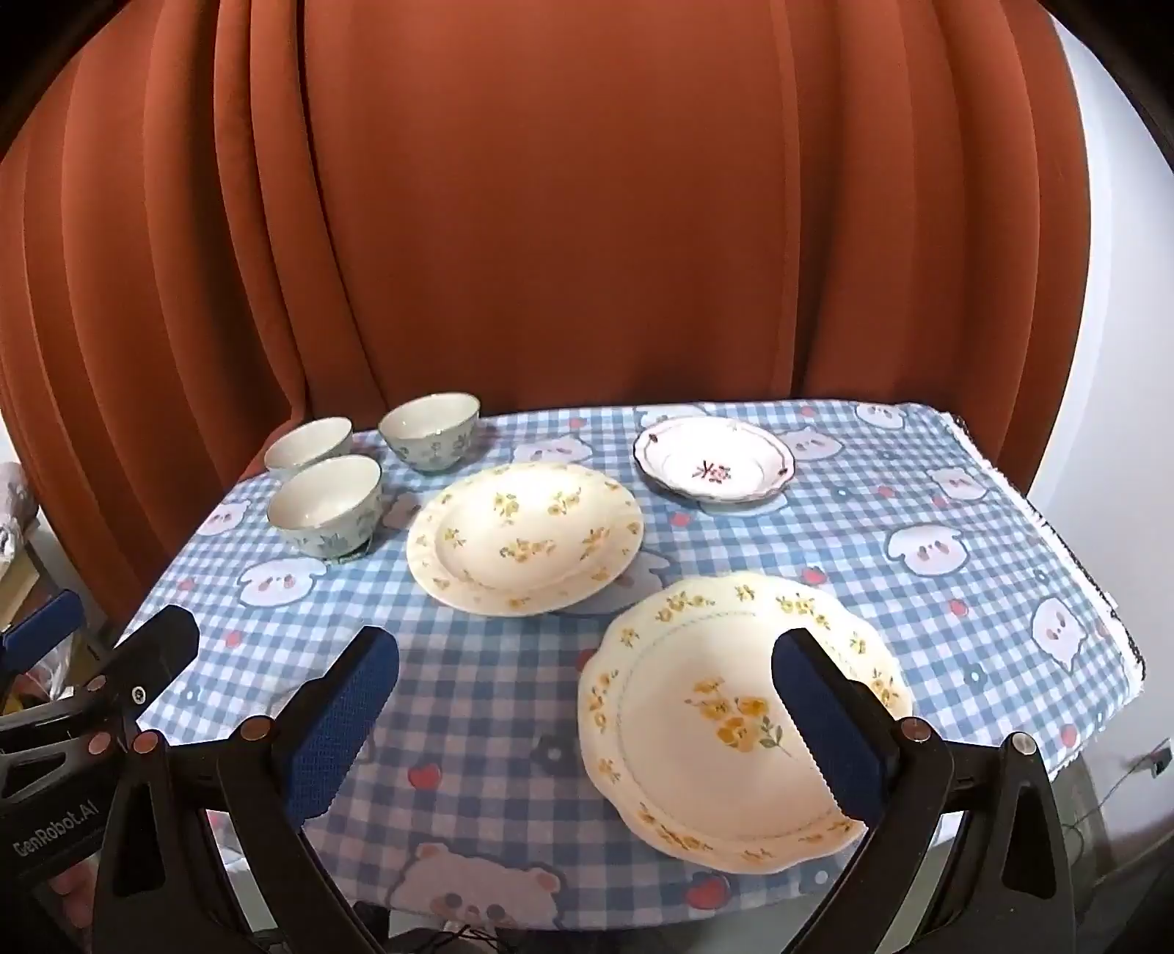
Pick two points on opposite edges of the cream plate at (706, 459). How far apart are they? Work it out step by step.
Actual size ~ 17.5 cm
Edge pixels: (633, 449), (794, 468)
Size in pixels = sqrt((794 - 633)**2 + (468 - 449)**2) = 162 px
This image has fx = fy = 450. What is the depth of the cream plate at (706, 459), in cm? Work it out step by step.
Distance = focal length * actual size / size in pixels = 450 * 17.5 / 162 = 48.6 cm
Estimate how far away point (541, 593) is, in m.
0.32
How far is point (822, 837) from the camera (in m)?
0.17
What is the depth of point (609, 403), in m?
0.64
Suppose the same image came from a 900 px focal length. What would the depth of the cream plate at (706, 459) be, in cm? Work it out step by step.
Distance = focal length * actual size / size in pixels = 900 * 17.5 / 162 = 97.2 cm
